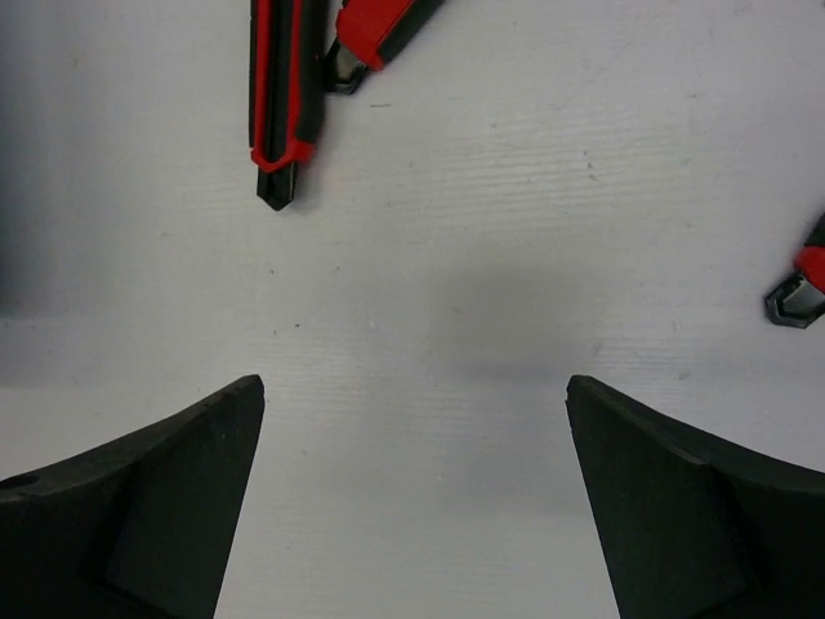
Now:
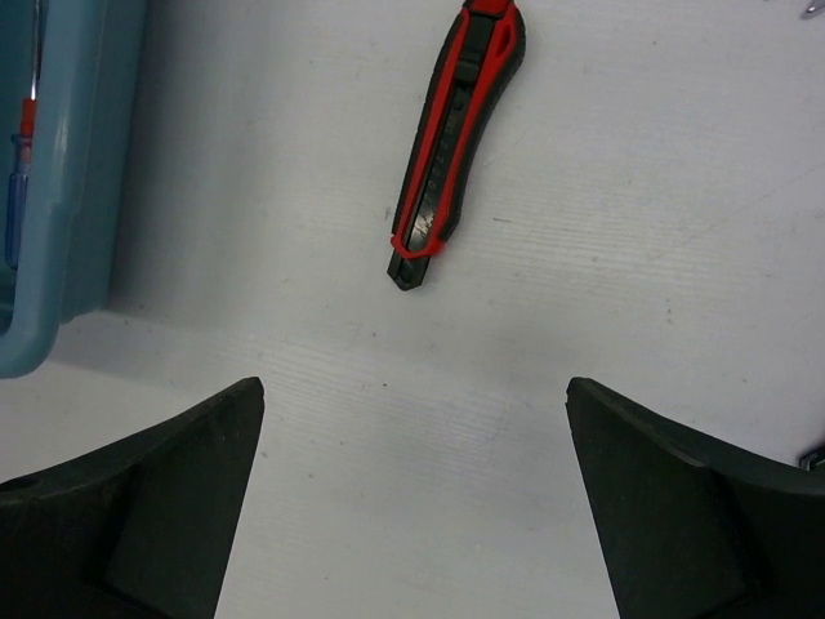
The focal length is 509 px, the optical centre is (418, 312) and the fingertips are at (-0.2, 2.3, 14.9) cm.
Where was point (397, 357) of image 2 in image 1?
[302, 290]
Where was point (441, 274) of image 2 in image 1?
[323, 181]
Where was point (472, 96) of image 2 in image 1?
out of view
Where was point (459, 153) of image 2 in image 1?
[297, 35]
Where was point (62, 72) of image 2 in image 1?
out of view
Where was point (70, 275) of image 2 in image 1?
out of view
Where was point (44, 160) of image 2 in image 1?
out of view
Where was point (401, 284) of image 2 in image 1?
[275, 204]
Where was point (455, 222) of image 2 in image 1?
[319, 118]
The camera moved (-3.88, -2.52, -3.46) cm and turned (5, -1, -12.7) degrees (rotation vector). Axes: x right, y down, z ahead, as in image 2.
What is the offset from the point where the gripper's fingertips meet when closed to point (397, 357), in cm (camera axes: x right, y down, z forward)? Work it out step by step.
In image 1: (302, 290)
Lens distortion: small
Without the rotation = (302, 290) rotated by (-5, 1, 12.7) degrees = (314, 310)
Parallax in x = 314 - 397 = -83 px
Pixels from centre = 314 - 418 = -104 px
Depth = (focal length * move right - pixels from centre * move ahead) / parallax = (509 * (-3.88) - (-104) * (-3.46)) / (-83) = (-1974.92 - 359.84) / (-83) = -2334.76 / (-83) = 28.1 cm
Right of the camera = (x - centre x) * depth / focal length = (397 - 418) * 28.1 / 509 = -1.2 cm
Down from the camera = (y - centre y) * depth / focal length = (357 - 312) * 28.1 / 509 = 2.5 cm
Offset = (right, down, depth) - fingertips = (-1.2, 2.5, 28.1) - (-0.2, 2.3, 14.9) = (-1.0, 0.2, 13.2) cm
Between the fingers? no
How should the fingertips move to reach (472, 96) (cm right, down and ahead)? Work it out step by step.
In image 1: out of view, so can't triangulate
Estimated depth ~ 25.5 cm
Right of the camera = (x - centre x) * depth / focal length = (472 - 418) * 25.5 / 509 = 2.7 cm
Down from the camera = (y - centre y) * depth / focal length = (96 - 312) * 25.5 / 509 = -10.8 cm
Offset = (right, down, depth) - fingertips = (2.7, -10.8, 25.5) - (-0.2, 2.3, 14.9) = (2.9, -13.1, 10.6) cm
Between the fingers? no
